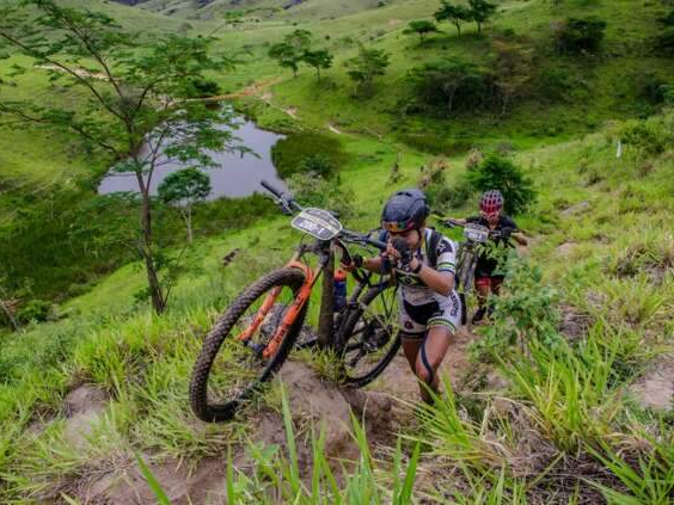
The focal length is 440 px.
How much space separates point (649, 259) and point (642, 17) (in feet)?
286

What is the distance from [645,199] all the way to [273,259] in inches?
408

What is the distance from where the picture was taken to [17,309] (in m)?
27.5

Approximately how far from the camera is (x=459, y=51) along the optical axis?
232 ft

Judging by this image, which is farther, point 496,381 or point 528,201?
point 528,201

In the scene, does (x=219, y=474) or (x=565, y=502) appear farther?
(x=219, y=474)

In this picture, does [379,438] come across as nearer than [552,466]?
No

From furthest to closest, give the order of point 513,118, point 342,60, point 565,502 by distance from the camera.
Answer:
point 342,60
point 513,118
point 565,502

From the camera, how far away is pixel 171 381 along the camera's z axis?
3642 millimetres

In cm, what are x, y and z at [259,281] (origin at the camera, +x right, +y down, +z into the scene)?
(-61, 22, 341)

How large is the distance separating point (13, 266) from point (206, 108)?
31.1 metres

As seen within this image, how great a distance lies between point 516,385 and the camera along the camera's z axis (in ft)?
8.79

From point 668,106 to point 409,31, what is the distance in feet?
228

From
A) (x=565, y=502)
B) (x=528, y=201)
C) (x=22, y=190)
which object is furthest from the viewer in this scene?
(x=22, y=190)

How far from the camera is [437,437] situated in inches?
98.8

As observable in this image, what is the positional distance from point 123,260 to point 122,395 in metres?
35.9

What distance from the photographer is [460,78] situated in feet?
201

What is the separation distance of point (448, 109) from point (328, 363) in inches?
2566

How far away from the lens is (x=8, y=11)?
938cm

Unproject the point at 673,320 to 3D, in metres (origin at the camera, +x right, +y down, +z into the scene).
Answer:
(2.84, 0.58, 3.83)

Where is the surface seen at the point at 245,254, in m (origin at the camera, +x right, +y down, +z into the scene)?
(-4.78, 0.13, 22.74)

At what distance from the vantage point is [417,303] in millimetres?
4488

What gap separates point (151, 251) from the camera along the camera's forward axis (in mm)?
12319
